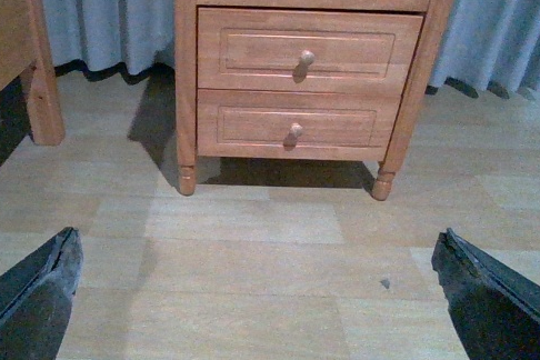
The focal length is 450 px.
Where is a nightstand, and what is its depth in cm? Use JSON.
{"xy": [309, 28], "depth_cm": 72.8}
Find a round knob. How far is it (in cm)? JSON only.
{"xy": [307, 59], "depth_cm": 75.0}
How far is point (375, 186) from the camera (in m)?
0.898
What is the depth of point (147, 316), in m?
0.666
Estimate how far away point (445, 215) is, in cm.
88.6
